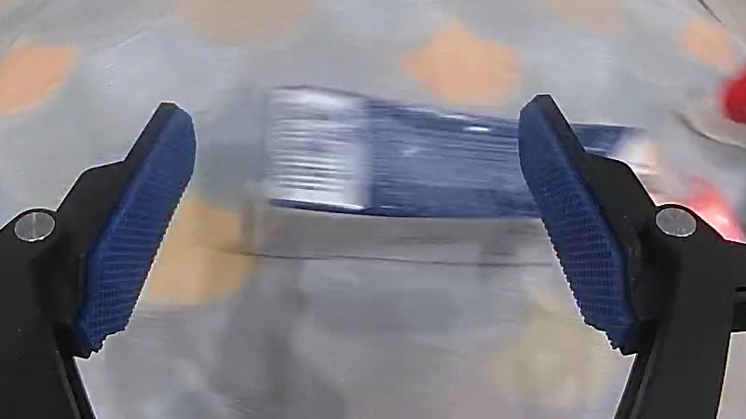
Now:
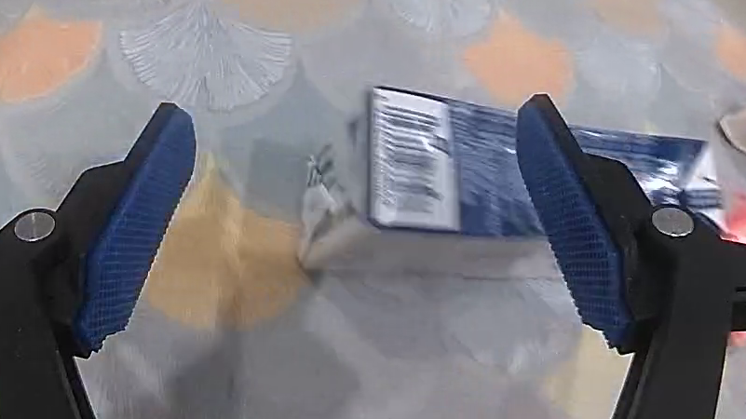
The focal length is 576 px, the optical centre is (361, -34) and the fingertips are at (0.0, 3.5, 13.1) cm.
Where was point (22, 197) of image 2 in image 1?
[17, 202]
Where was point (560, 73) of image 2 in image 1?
[508, 73]
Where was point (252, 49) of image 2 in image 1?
[221, 65]
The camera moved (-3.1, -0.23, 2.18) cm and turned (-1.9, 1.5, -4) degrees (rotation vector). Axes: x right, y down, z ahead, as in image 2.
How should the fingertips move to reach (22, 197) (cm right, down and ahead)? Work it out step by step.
Match in image 1: (17, 202)
Lens distortion: too large to triangulate
Estimated depth ~ 14.4 cm
Right of the camera ~ -10.4 cm
Down from the camera ~ 7.1 cm
From the fingertips = (right, down, depth) - fingertips = (-10.4, 7.1, 14.4) - (0.0, 3.5, 13.1) = (-10.4, 3.6, 1.3) cm
Between the fingers? no
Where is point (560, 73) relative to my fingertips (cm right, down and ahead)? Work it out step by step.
Match in image 1: (508, 73)
Lens distortion: small
Corrected for the turn = (508, 73) rotated by (1.9, -1.5, 4) degrees = (484, 62)
Disparity in x = 484 - 560 = -76 px
Pixels from centre = 484 - 361 = 123 px
Depth = (focal length * move right - pixels from centre * move ahead) / disparity = (576 * (-3.1) - 123 * 2.18) / (-76) = (-1785.6 - 268.14) / (-76) = -2053.74 / (-76) = 27.0 cm
Right of the camera ~ 9.9 cm
Down from the camera ~ 5.3 cm
From the fingertips = (right, down, depth) - fingertips = (9.9, 5.3, 27.0) - (0.0, 3.5, 13.1) = (9.9, 1.8, 13.9) cm
Between the fingers? no
